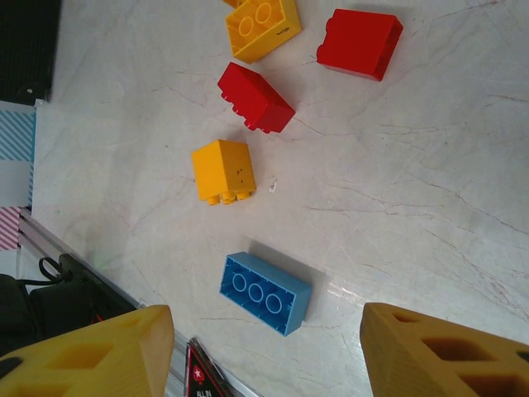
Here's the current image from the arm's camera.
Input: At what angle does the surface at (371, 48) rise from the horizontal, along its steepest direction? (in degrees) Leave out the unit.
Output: 1
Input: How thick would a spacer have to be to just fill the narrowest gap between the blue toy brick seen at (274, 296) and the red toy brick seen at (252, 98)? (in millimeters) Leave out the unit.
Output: 90
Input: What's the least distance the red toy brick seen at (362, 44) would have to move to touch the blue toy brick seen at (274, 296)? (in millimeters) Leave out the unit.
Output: 133
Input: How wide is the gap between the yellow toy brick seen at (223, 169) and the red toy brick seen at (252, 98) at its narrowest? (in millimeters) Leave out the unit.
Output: 24
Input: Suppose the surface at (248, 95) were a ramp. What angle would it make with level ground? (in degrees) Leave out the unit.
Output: 2
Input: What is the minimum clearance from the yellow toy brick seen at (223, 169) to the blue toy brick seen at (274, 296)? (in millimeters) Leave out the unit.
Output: 37
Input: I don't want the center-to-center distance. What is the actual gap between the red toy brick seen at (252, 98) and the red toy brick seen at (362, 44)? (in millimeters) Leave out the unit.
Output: 32
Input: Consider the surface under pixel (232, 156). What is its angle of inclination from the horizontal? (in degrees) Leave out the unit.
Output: 88
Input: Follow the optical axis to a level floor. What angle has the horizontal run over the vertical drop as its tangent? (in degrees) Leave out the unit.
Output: 38
